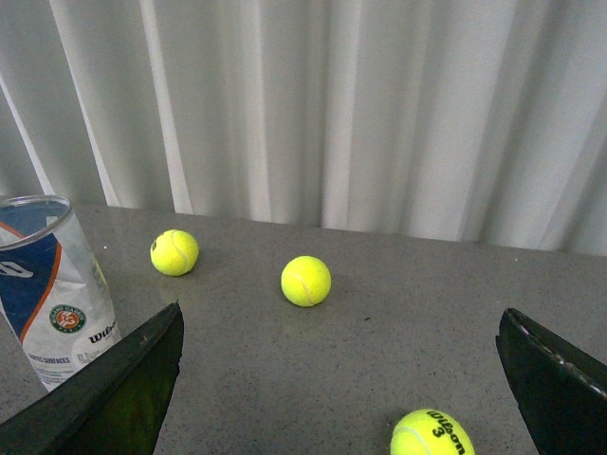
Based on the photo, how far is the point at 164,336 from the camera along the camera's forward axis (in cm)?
8.7

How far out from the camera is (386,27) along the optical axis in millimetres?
523

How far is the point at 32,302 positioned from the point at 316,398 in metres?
0.273

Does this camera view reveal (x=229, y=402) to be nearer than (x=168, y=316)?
No

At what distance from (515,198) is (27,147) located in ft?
2.882

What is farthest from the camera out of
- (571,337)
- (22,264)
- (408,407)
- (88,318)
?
(571,337)

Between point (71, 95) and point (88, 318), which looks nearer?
point (88, 318)

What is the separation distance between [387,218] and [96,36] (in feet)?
1.860

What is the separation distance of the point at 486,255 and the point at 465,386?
0.295 metres

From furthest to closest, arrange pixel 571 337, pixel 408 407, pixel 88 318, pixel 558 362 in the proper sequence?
pixel 571 337
pixel 408 407
pixel 88 318
pixel 558 362

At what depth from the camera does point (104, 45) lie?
0.591m

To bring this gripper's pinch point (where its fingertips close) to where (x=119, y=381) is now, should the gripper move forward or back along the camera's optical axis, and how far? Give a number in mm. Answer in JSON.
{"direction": "back", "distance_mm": 29}

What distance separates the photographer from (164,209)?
762mm

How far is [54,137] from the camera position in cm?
69.6

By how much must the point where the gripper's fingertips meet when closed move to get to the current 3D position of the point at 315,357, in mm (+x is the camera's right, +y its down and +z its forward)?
(5, 124, 340)

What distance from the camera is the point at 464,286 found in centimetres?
56.2

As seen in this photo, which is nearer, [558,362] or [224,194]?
[558,362]

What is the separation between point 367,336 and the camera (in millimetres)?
469

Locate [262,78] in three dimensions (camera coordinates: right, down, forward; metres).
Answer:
(-0.063, -0.232, 0.567)

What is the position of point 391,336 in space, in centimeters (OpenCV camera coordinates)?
(10.9, 13.1, 47.0)

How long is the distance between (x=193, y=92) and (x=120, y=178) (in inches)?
9.12

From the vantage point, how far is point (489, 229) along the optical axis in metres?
0.694

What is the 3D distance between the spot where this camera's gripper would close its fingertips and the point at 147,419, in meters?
0.050

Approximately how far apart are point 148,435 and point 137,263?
1.831 ft

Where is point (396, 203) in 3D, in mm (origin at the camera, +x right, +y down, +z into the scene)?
(171, -53, 693)

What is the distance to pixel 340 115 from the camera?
1.947ft

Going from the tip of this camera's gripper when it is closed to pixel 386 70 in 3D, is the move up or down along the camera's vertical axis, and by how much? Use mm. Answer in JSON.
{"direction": "up", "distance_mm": 261}
